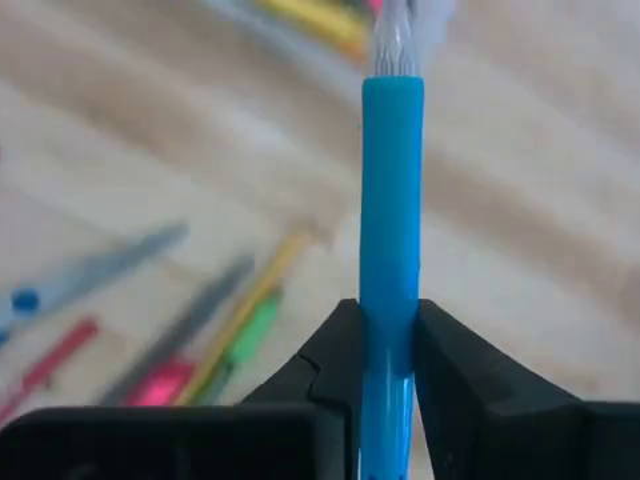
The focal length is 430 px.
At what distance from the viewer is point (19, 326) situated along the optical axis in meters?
0.21

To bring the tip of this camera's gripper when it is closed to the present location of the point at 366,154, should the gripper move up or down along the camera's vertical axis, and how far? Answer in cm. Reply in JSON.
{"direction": "up", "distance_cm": 3.8}

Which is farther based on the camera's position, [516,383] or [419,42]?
[419,42]

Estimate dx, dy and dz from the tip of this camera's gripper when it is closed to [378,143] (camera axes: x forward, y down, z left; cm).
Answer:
(-1.6, -4.0, 0.3)

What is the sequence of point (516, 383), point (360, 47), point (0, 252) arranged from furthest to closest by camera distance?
point (360, 47) → point (0, 252) → point (516, 383)

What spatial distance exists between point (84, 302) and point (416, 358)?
18.9 centimetres

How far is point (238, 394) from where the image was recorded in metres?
0.23

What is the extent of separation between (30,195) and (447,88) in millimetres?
236

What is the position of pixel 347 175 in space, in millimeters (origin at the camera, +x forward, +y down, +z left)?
(249, -37, -16)

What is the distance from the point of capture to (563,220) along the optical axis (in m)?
0.28

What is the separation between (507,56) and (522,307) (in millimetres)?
160

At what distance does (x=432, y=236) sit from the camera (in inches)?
10.10

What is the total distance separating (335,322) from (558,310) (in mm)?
235

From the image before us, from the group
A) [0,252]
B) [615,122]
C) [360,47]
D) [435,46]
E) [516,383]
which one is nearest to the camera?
[516,383]

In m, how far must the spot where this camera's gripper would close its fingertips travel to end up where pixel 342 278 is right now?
0.14

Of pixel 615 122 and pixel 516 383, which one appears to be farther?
pixel 615 122

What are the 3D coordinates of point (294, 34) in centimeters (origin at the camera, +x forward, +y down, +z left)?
(24.5, -11.6, 1.4)

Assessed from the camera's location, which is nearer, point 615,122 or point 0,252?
point 0,252

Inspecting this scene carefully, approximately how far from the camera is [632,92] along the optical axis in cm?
29.1

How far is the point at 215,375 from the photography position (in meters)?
0.23

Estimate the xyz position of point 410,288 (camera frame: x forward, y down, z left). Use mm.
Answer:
(96, 11, -20)

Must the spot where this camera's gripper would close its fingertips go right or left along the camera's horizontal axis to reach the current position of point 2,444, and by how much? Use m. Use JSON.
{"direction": "left", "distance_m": 0.042}

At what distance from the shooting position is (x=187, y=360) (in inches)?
8.90

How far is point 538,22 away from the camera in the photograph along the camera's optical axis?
0.28m

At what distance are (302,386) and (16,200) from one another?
0.21 metres

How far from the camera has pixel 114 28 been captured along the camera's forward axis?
0.752 feet

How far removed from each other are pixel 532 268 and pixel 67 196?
26.8 cm
